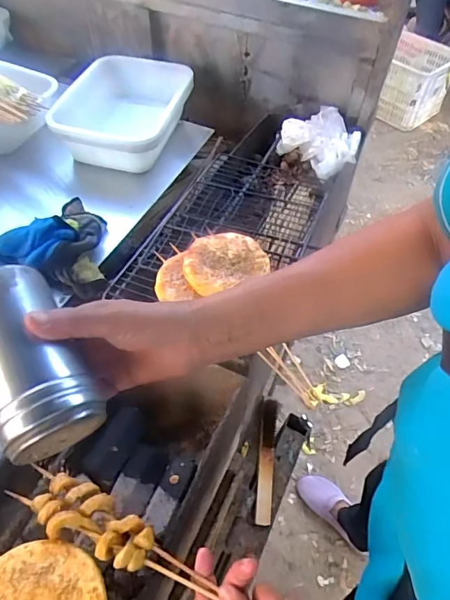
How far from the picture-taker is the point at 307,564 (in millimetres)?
1127

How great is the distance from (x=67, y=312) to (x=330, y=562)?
1.114 m

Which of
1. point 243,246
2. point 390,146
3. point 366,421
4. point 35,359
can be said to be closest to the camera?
point 35,359

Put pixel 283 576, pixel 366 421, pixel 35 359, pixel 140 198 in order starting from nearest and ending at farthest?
pixel 35 359, pixel 140 198, pixel 283 576, pixel 366 421

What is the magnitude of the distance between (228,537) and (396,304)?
1.540ft

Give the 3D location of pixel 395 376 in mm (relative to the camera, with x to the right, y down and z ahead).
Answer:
(533, 241, 1404)

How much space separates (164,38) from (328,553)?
1.249 metres

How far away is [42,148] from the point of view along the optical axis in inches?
30.16

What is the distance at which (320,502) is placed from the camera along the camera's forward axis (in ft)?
3.930

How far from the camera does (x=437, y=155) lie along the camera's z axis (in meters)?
2.124

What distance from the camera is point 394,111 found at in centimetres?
215.6

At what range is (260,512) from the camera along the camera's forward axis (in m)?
0.689

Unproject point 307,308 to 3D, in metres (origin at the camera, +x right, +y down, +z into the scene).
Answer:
(0.065, 0.007, 0.353)

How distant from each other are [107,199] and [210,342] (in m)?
0.636

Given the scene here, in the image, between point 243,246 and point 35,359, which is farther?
point 243,246

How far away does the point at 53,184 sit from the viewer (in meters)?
0.835

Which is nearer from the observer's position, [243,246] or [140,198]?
[243,246]

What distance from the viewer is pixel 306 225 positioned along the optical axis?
697 millimetres

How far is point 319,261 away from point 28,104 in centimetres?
59.5

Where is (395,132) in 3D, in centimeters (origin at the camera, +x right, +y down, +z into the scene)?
(82.8, -81.4, 218.1)

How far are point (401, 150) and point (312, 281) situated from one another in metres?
2.090

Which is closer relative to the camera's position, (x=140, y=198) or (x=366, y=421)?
(x=140, y=198)

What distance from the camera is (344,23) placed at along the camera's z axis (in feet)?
2.511
